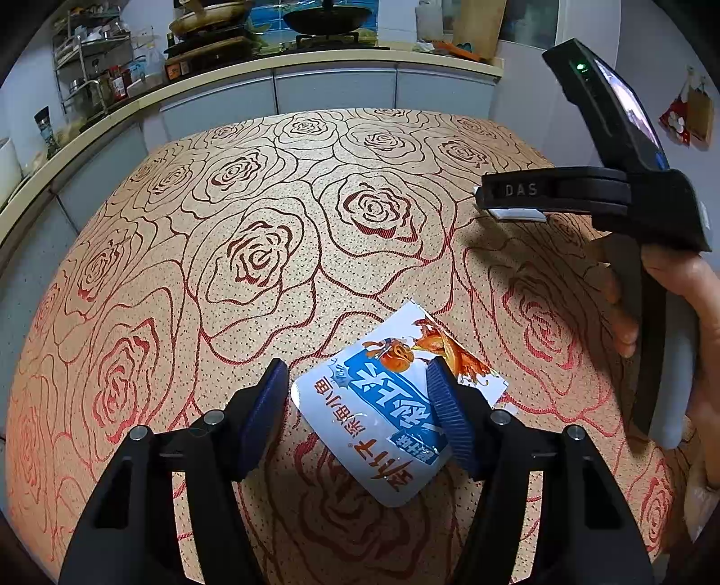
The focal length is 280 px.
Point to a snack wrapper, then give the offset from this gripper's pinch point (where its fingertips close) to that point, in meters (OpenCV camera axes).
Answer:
[383, 419], offset (0.011, 0.017, -0.024)

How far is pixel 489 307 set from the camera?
0.15 m

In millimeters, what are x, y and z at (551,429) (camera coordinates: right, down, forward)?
(96, 67, 101)

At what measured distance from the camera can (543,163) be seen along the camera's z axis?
0.29 meters

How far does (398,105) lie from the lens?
2.339 feet

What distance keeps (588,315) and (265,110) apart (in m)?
0.86

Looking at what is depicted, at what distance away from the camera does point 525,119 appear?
0.62 m

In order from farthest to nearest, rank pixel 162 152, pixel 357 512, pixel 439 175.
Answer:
pixel 162 152, pixel 439 175, pixel 357 512

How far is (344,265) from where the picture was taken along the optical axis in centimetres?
16.6

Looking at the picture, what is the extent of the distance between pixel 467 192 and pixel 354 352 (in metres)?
0.18

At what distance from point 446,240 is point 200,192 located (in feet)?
0.76

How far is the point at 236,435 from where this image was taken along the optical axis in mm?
70

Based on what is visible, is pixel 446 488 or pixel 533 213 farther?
pixel 533 213

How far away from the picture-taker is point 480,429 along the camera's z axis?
72mm

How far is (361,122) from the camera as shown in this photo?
34.1cm

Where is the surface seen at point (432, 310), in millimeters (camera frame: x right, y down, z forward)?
(40, 8, 146)

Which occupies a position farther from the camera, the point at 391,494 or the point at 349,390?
the point at 349,390

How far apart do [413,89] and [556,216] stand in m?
0.73
